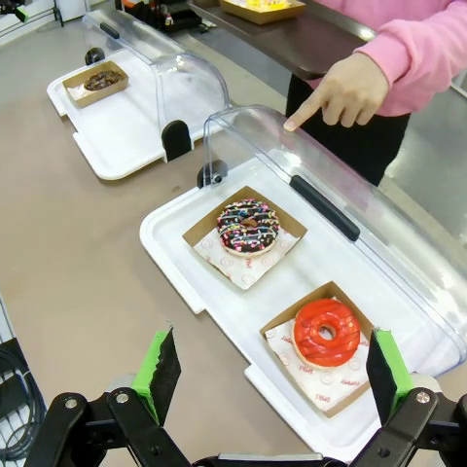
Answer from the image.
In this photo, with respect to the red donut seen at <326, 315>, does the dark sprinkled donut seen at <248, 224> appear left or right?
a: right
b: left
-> b: left
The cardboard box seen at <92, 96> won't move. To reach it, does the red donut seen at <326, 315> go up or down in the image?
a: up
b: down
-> a: up
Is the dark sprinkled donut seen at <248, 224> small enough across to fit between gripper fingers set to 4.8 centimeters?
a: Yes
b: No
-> b: No
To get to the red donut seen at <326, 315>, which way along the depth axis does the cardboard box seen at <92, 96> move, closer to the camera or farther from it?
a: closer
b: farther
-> a: closer
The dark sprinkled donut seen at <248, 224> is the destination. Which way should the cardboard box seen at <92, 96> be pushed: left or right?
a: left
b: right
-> b: right
